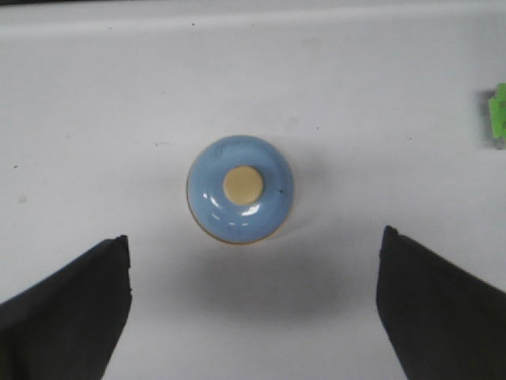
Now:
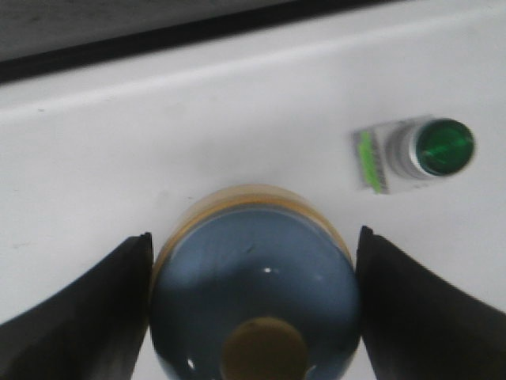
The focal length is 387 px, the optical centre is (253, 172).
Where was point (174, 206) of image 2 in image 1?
[300, 132]
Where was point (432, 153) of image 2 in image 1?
out of view
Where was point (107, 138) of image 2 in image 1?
[248, 59]
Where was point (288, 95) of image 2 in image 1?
[421, 48]
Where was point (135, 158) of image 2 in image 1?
[271, 82]
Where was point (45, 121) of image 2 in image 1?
[196, 35]
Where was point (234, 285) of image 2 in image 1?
moved
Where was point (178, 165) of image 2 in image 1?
[309, 95]
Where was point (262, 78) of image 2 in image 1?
[398, 28]
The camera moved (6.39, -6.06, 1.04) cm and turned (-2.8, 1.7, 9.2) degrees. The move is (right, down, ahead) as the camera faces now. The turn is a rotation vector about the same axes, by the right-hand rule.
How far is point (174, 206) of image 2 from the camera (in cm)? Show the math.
Match in image 1: (300, 132)
Lens distortion: small
Corrected for the turn = (300, 132) rotated by (2.8, -1.7, -9.2) degrees = (280, 107)
Disparity in x = 280 − 174 = 106 px
Pixels from centre = 280 − 253 = 27 px
Depth = (focal length × move right − pixels from centre × move ahead) ÷ disparity = (387 × 6.39 − 27 × 1.04) ÷ 106 = (2472.93 − 28.08) ÷ 106 = 2444.85 ÷ 106 = 23.1 cm
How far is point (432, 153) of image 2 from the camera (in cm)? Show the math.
Match in image 1: out of view, so can't triangulate
Depth ≈ 16.0 cm
